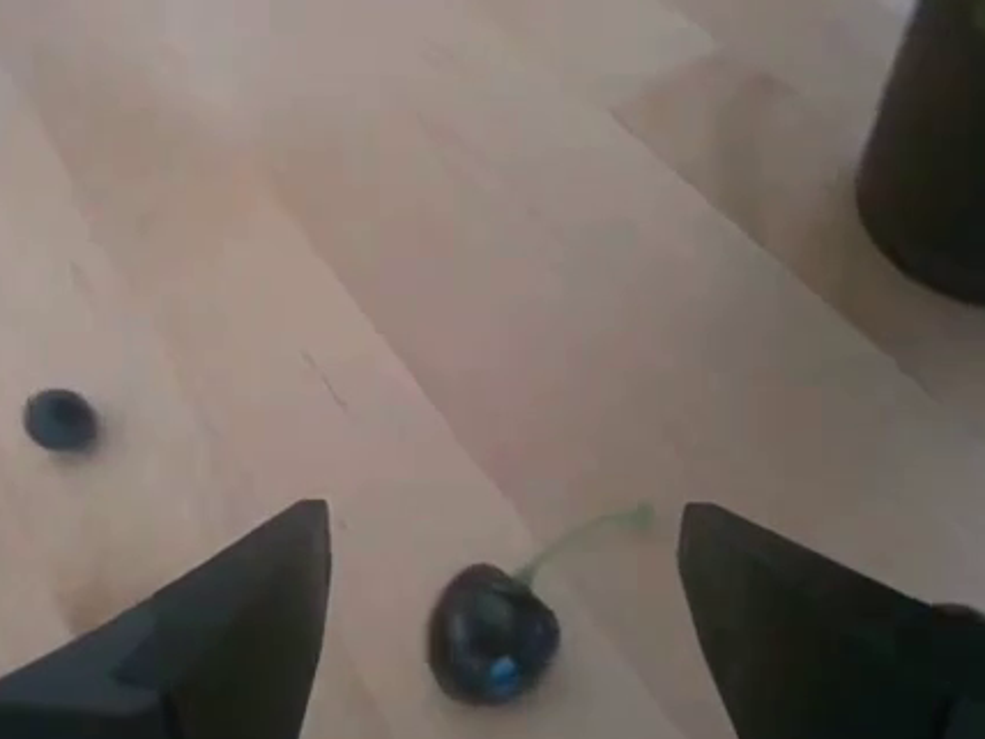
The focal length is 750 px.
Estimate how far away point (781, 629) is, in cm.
8.1
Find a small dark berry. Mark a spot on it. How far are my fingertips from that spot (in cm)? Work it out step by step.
Where the fingertips would meet: at (525, 538), depth: about 10.9 cm
Small dark berry: at (58, 415), depth: about 19.1 cm
Ahead = object depth - fingertip depth = 19.1 - 10.9 = 8.2 cm
Right of the fingertips: about -11.2 cm
Down from the fingertips: about -1.8 cm
Straight-line distance = sqrt(ahead^2 + right^2 + down^2) = sqrt(8.2^2 + (-11.2)^2 + (-1.8)^2) = 14.0 cm
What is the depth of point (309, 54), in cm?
27.2
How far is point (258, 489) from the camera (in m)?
0.185
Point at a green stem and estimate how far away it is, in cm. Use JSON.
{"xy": [578, 535], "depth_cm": 17.2}
